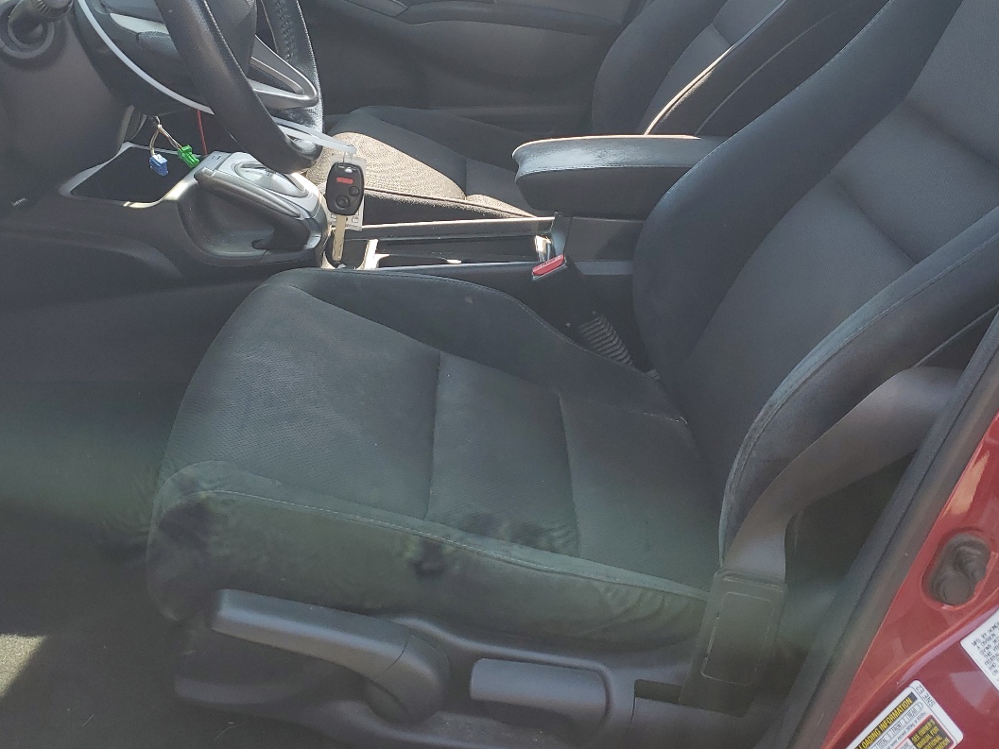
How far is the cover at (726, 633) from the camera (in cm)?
87.9
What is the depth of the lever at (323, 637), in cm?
89.1
